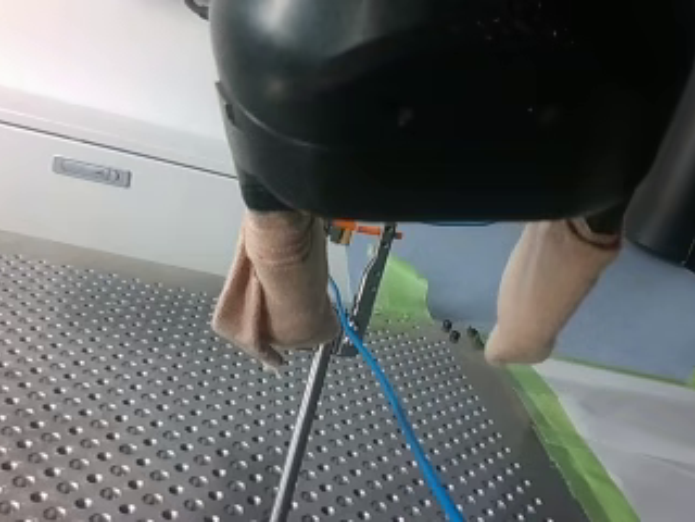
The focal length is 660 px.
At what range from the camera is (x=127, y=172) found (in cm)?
106.1

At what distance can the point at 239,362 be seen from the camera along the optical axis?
50.0 centimetres

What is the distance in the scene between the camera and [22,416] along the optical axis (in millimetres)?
377

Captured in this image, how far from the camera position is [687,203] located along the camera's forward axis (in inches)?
43.89

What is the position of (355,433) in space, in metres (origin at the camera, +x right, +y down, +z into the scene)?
(0.005, 0.115, 0.436)

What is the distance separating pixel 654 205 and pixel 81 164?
0.956 meters

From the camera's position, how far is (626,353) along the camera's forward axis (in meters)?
0.786

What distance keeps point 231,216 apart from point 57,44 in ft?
1.248

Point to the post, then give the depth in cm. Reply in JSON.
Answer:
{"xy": [305, 418], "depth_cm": 29.9}

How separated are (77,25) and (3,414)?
880 mm

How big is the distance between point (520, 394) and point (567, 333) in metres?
0.244

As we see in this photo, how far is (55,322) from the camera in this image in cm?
48.8

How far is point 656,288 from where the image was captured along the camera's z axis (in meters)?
1.020

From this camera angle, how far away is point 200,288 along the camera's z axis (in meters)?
0.620

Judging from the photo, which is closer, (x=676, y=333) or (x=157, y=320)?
(x=157, y=320)

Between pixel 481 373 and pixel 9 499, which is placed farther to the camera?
pixel 481 373

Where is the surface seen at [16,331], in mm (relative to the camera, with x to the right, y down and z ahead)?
(-227, 49, 465)

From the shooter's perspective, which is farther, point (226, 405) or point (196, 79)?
point (196, 79)
